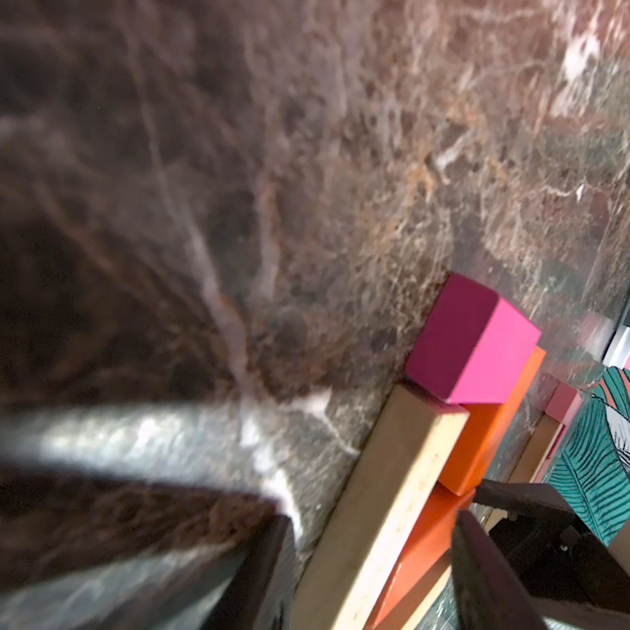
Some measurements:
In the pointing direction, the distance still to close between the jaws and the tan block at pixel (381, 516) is 1.0 cm.
